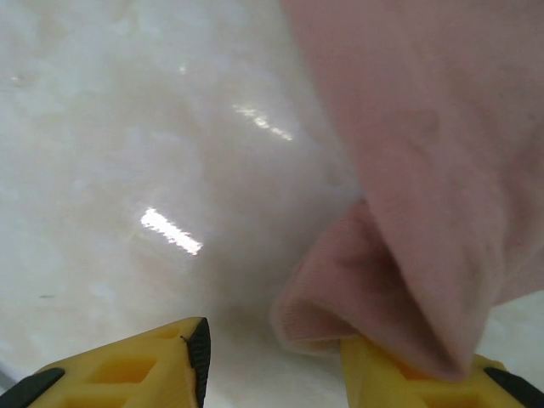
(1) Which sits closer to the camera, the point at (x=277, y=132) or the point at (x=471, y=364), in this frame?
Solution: the point at (x=471, y=364)
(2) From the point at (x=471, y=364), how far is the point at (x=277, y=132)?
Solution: 7.0 centimetres
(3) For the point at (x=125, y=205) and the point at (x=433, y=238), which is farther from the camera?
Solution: the point at (x=125, y=205)
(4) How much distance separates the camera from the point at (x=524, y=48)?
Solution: 8.3 centimetres
